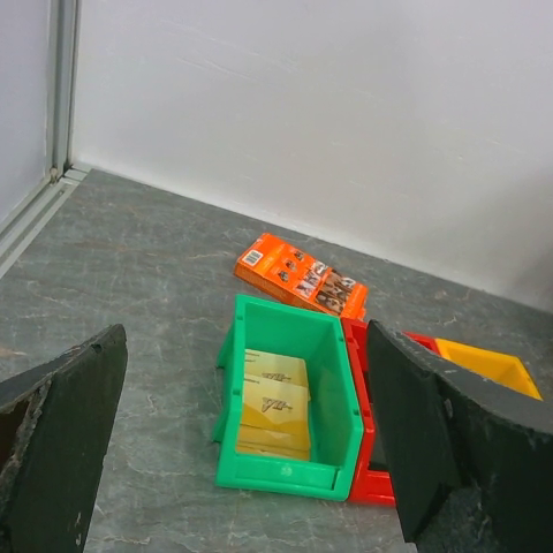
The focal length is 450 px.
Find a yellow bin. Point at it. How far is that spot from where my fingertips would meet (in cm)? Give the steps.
Where the fingertips would meet: at (245, 337), depth ≈ 14.9 cm
Yellow bin: at (501, 368), depth ≈ 54.2 cm
Forward = object depth − fingertip depth = 54.2 − 14.9 = 39.3 cm
Right of the fingertips ≈ 30.5 cm
Down from the fingertips ≈ 8.9 cm
Straight-line distance = √(forward² + right² + down²) = √(39.3² + 30.5² + 8.9²) = 50.5 cm
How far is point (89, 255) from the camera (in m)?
0.568
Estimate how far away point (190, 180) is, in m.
0.751
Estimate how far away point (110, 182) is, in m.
0.704
